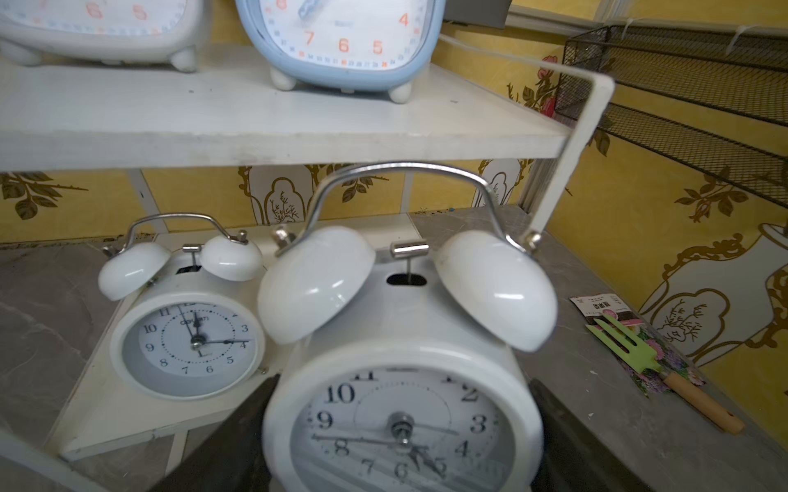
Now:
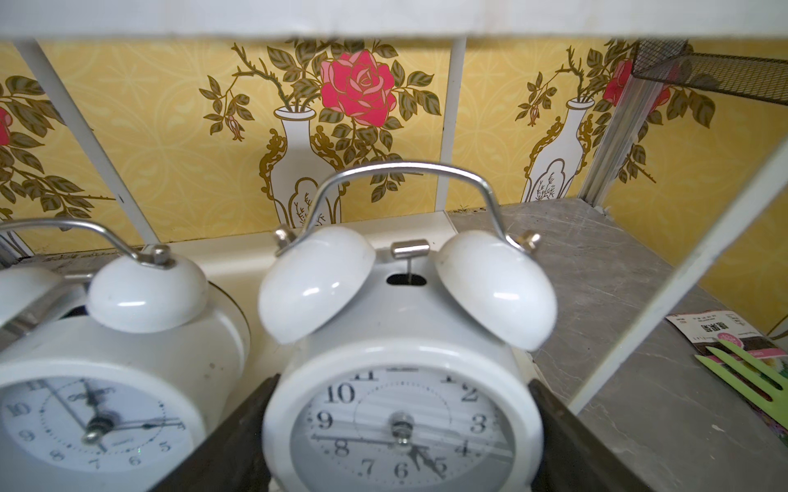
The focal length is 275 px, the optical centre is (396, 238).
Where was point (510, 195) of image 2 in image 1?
[462, 200]
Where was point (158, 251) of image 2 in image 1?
[241, 234]
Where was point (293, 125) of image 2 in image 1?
hidden
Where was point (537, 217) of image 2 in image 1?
[484, 220]
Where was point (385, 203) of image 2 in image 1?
[354, 203]
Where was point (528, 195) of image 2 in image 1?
[477, 201]
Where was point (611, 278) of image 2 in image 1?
hidden
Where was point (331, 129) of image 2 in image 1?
hidden
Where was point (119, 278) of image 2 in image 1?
[221, 248]
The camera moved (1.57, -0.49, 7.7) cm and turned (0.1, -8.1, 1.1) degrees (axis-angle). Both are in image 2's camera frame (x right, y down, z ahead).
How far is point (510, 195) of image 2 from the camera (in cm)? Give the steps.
Same point in image 1: (462, 200)
Lens distortion: small
With the camera's turn undone = (462, 200) rotated by (-0.1, 8.1, -1.1) degrees = (504, 197)
Parallax in x = 504 - 510 = -6 px, too small to triangulate
Estimated depth: about 65.4 cm
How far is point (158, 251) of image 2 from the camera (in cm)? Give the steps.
Same point in image 1: (241, 234)
Lens distortion: small
With the camera's turn undone = (241, 234) rotated by (-0.1, 8.1, -1.1) degrees = (289, 237)
Parallax in x = 289 - 158 = 131 px
Pixels from centre = 289 - 396 = -107 px
Depth = (focal length * move right - pixels from centre * move ahead) / parallax = (275 * 1.57 - (-107) * 7.7) / 131 = (431.75 - (-823.9)) / 131 = 1255.65 / 131 = 9.6 cm
